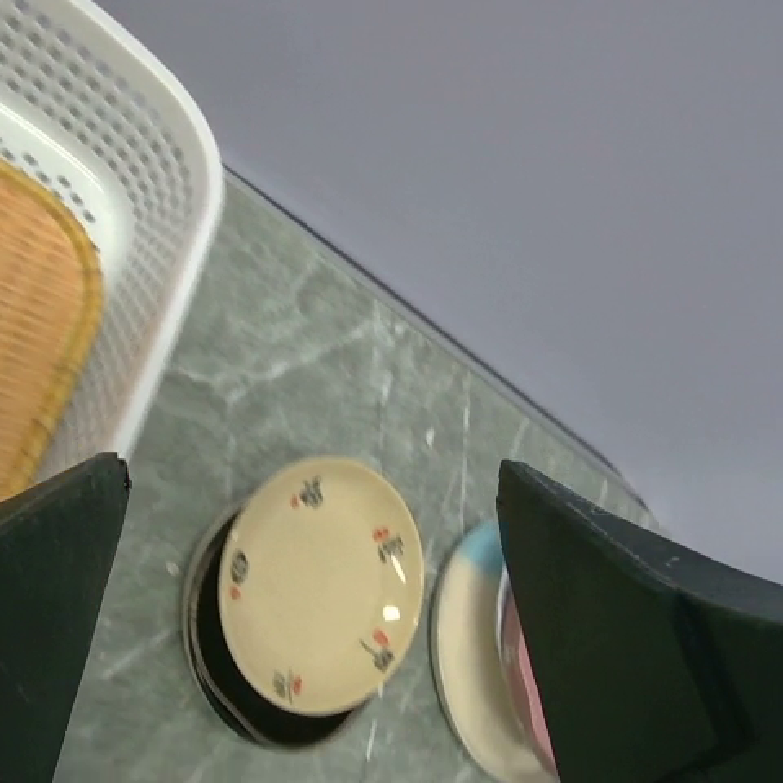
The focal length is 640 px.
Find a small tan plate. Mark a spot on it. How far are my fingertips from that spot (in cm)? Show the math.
Where the fingertips would meet: at (311, 471), depth ≈ 14.9 cm
Small tan plate: at (323, 553), depth ≈ 41.0 cm
Forward = object depth − fingertip depth = 41.0 − 14.9 = 26.1 cm
Right of the fingertips ≈ -0.3 cm
Down from the fingertips ≈ 8.4 cm
Total distance = √(forward² + right² + down²) = √(26.1² + (-0.3)² + 8.4²) = 27.4 cm
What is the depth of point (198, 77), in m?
0.42
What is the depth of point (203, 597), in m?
0.34
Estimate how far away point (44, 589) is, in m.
0.11
